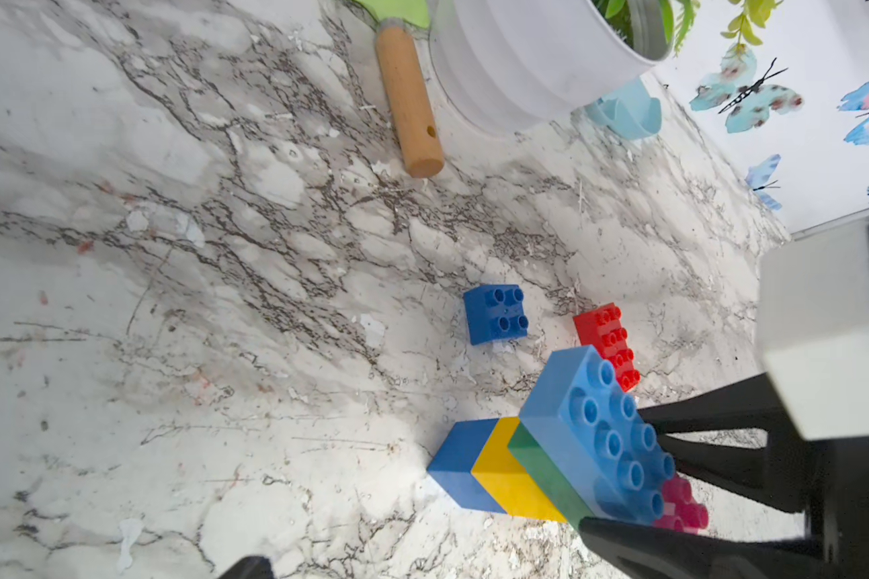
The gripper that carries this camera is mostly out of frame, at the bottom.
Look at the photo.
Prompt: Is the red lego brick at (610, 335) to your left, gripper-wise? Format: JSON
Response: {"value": false}

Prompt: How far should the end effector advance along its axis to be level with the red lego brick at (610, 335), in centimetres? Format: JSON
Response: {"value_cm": 23.2}

